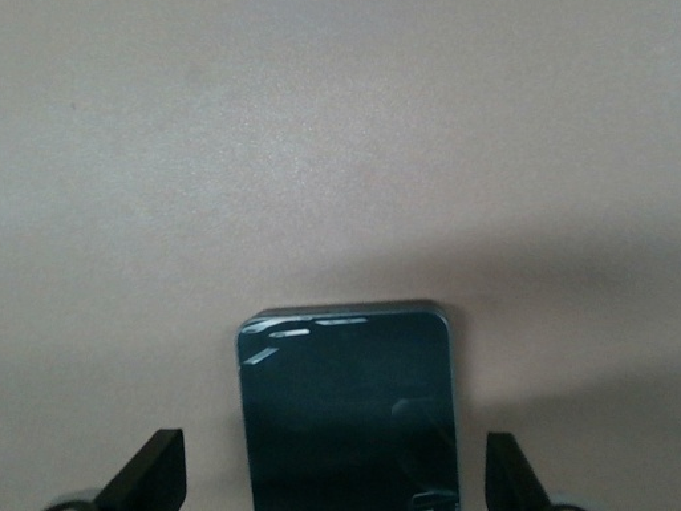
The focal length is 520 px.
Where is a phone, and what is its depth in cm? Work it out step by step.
Pixel: (348, 385)
Edges: (246, 434), (454, 423)
Apparent size = sqrt((454 - 246)^2 + (434 - 423)^2) = 208 px
Real size ≈ 7.2 cm
Depth = focal length * real size / apparent size = 520 * 7.2 / 208 = 18.0 cm
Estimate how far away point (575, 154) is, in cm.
17.4
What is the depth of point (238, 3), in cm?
18.4
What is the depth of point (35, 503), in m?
0.21
